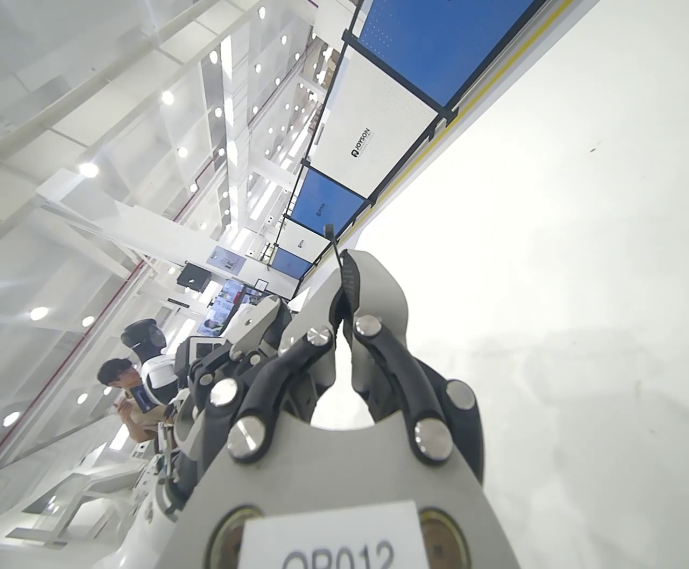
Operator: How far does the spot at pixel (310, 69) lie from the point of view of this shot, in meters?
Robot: 5.957m
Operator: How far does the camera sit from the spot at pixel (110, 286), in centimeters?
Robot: 479.1cm
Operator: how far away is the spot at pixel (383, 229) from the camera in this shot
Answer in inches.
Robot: 22.4in
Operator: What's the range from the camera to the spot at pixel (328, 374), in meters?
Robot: 0.087m
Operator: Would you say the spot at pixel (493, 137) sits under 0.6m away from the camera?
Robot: Yes
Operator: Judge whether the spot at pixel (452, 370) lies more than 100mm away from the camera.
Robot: Yes
